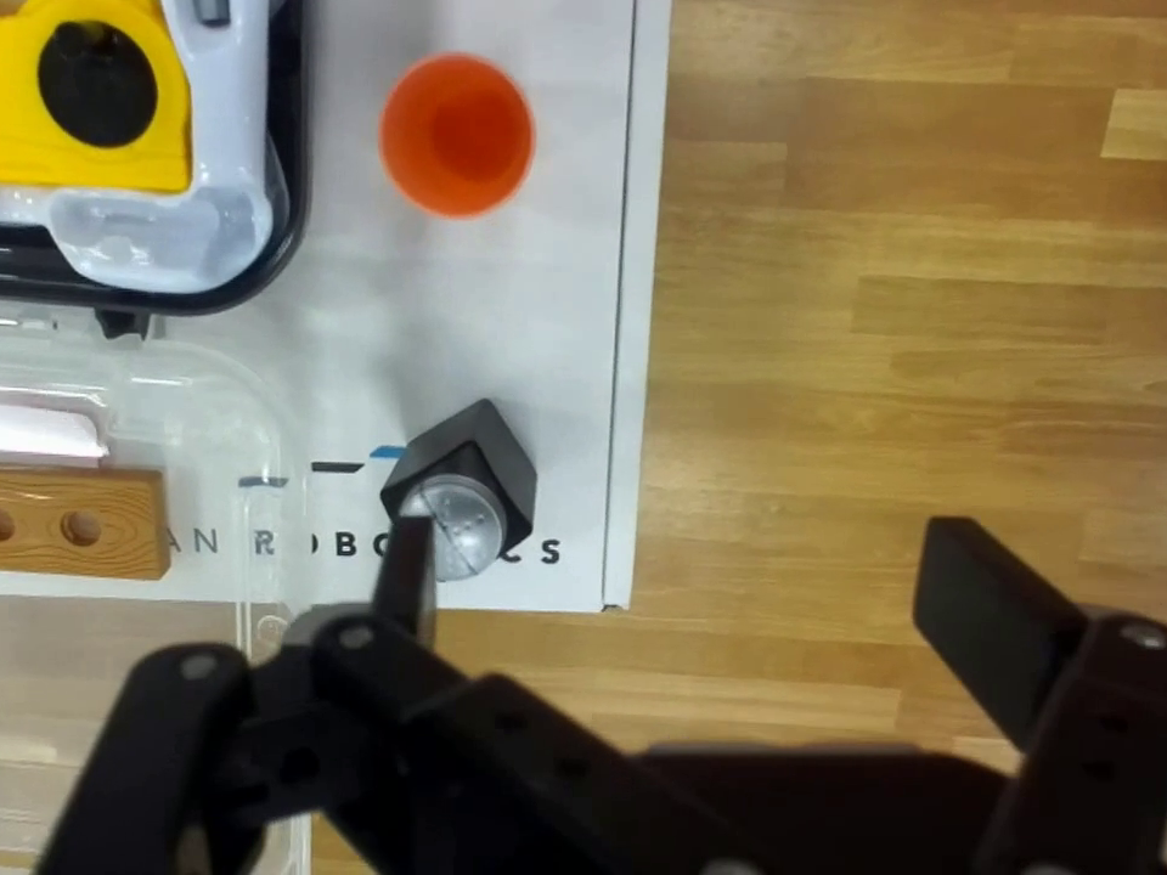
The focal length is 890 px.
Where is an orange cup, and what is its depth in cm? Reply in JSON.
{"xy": [456, 136], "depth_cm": 25.9}
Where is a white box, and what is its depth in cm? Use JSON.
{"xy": [452, 316], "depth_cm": 29.6}
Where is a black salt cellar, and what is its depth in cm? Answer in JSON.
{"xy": [502, 451], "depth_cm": 27.6}
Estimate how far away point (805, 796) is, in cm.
9.0
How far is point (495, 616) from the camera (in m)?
0.458
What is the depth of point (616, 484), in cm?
31.7
